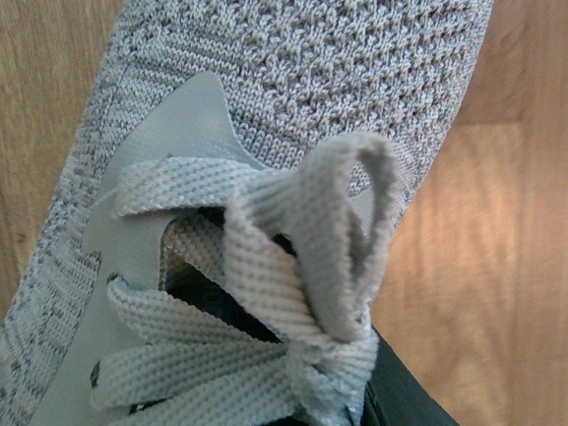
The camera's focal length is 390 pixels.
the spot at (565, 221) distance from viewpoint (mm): 203
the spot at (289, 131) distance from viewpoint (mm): 79
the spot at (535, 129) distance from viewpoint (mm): 192
